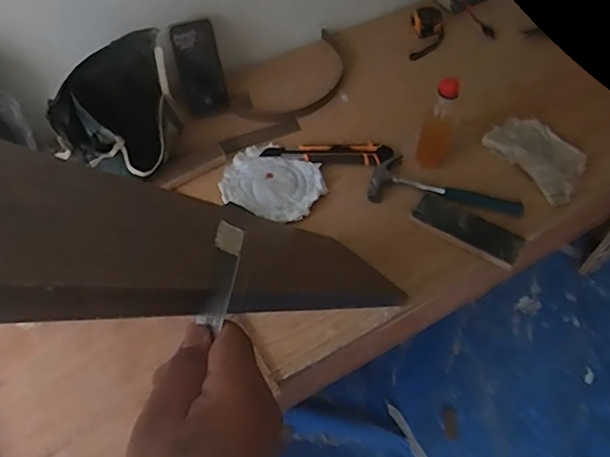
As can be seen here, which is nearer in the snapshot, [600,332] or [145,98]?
[145,98]

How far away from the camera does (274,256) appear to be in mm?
822

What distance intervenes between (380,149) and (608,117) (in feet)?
1.425

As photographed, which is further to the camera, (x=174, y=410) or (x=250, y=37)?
(x=250, y=37)

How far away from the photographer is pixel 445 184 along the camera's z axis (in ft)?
3.021

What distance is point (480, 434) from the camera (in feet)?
4.184

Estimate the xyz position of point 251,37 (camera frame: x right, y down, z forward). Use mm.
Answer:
(-101, -360, 1019)

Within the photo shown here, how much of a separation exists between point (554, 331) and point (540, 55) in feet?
2.349

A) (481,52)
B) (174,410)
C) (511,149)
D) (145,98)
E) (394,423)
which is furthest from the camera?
(394,423)

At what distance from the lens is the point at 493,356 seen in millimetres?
1373

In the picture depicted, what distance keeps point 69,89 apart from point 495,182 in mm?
692

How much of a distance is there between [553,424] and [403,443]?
14.31 inches

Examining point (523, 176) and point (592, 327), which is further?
point (592, 327)

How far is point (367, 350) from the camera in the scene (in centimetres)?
84.1

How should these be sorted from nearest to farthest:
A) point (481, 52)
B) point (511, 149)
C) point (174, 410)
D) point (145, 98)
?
point (174, 410) < point (145, 98) < point (511, 149) < point (481, 52)

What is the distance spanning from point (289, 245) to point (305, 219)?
0.230 feet

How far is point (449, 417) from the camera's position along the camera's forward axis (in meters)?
1.299

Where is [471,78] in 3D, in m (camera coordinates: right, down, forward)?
(0.330, -0.297, 1.070)

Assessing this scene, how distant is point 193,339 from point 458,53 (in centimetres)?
98.2

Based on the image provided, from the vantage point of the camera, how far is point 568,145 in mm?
961

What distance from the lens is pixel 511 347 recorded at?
139.3 cm

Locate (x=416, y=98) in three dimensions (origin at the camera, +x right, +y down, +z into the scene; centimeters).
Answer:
(22.0, -25.5, 106.0)

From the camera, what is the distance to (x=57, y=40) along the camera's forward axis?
2.771ft
